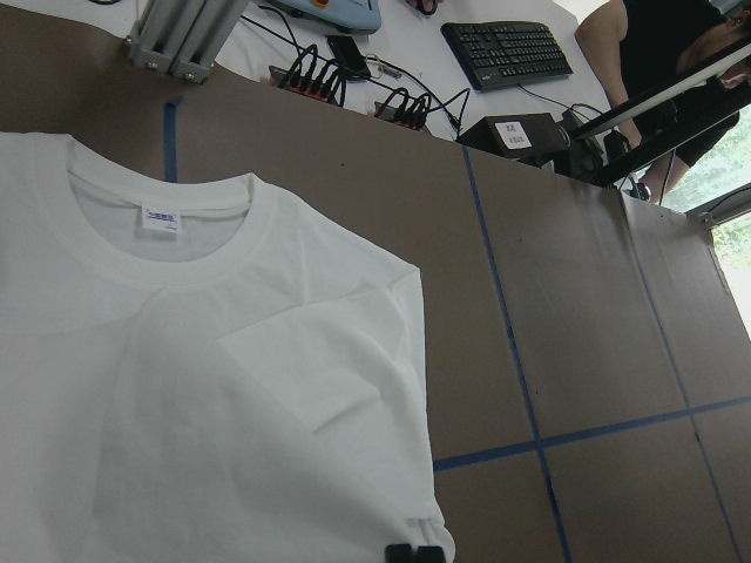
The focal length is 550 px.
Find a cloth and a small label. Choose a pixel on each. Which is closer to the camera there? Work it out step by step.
Cloth: pixel (173, 456), depth ≈ 36.4 cm
Small label: pixel (514, 137), depth ≈ 91.0 cm
Comparison: 36.4 < 91.0
Closer to the camera: cloth
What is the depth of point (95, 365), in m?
0.365
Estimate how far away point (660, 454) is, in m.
0.765
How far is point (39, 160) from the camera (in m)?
0.396
